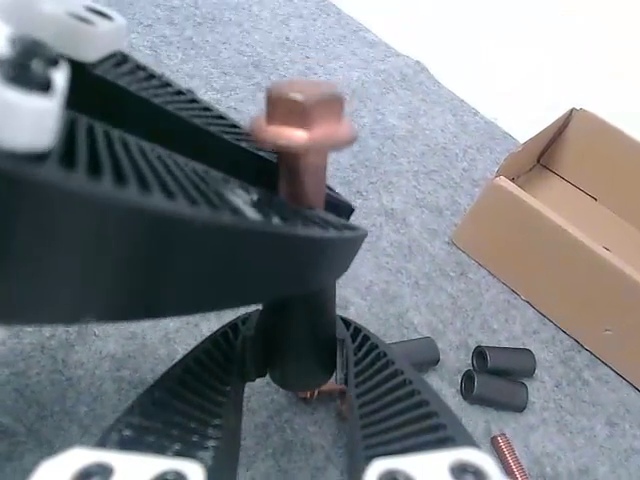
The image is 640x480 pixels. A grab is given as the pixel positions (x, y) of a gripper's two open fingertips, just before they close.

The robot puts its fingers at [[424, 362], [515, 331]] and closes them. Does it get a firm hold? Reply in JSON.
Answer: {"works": false, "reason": "slips"}

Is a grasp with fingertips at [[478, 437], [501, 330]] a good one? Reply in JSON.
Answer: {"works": true}

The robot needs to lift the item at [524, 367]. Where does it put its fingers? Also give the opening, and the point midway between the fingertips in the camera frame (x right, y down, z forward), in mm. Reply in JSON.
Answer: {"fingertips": [[459, 338], [535, 427]], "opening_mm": 64, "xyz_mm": [101, 86, 276]}

